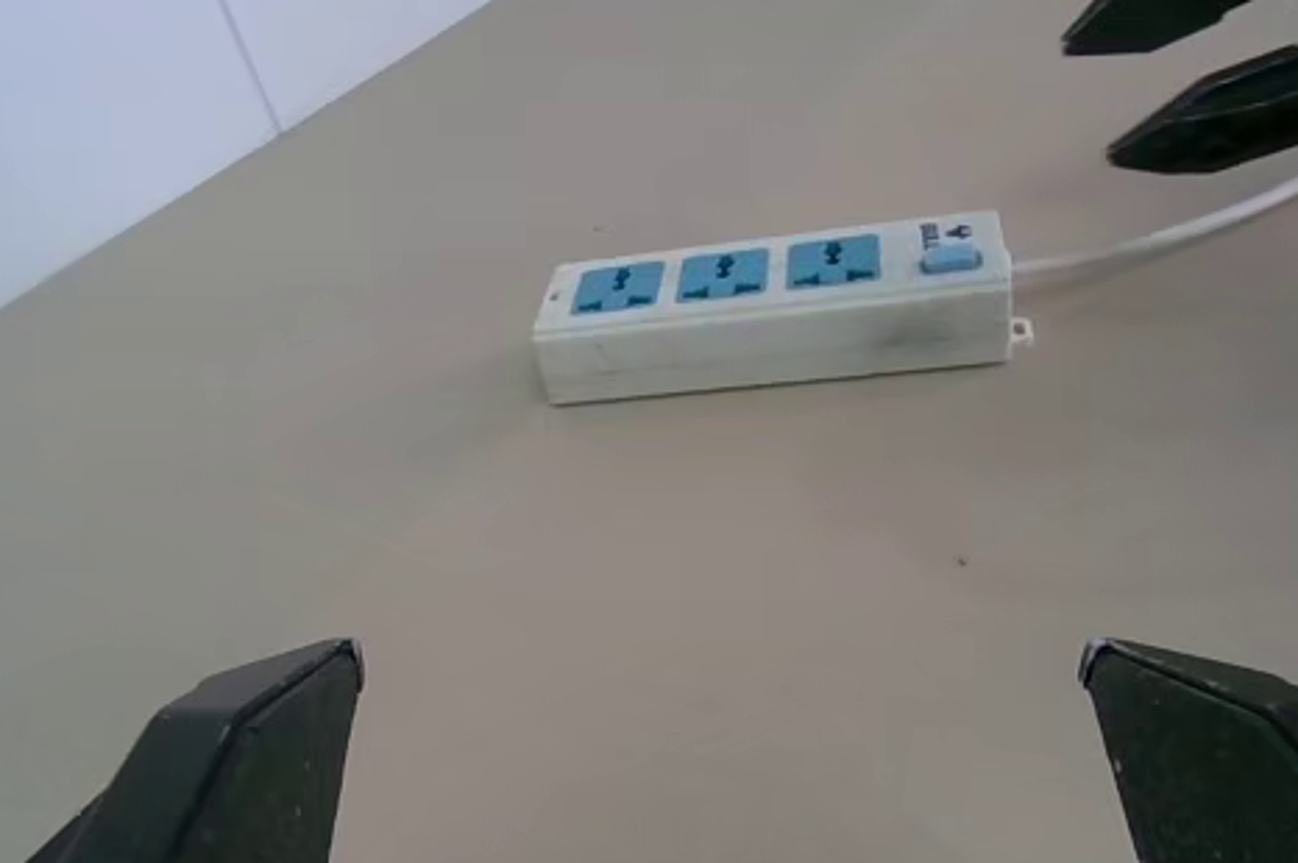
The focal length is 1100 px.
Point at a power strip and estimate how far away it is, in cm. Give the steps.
Pixel: (884, 299)
Endpoints: (536, 339), (1009, 284)
Apparent size = √((1009 − 536)² + (339 − 284)²) = 476 px
Physical size ≈ 16.9 cm
Distance = focal length × physical size / apparent size = 1100 × 16.9 / 476 = 39.1 cm
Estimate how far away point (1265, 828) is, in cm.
7.5
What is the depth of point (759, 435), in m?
0.395
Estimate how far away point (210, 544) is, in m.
0.423
